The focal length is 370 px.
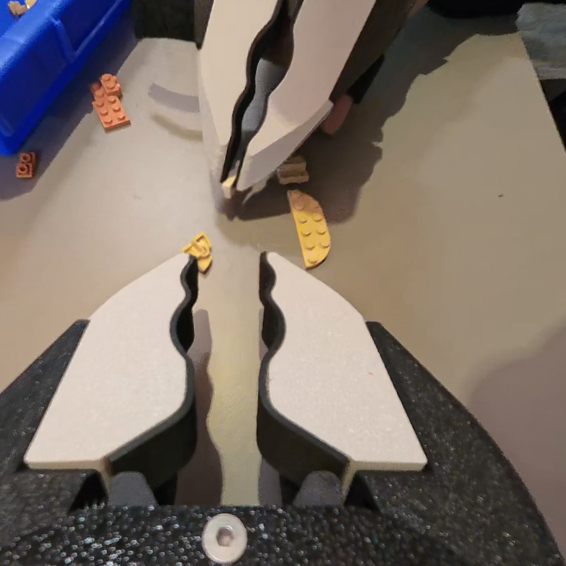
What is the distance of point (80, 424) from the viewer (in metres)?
0.062

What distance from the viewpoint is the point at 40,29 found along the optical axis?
0.167 meters

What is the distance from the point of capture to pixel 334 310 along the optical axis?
0.100m

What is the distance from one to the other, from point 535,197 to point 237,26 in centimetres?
18.5

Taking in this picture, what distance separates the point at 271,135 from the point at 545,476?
179mm

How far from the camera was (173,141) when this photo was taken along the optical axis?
21.3 cm

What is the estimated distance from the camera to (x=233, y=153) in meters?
0.174

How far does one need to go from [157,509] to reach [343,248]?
0.163 metres

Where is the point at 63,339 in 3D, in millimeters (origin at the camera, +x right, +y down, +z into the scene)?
(-53, 13, 80)

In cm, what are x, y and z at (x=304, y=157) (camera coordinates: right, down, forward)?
(1.0, -7.4, 22.1)

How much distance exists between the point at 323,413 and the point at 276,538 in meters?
0.026

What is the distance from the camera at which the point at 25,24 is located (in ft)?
0.544

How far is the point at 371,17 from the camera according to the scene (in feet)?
0.497

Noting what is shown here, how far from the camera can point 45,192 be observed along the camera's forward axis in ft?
0.606

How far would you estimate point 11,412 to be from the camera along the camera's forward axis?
0.205ft

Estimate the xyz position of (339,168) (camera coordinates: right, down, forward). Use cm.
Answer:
(3.0, -6.6, 22.1)
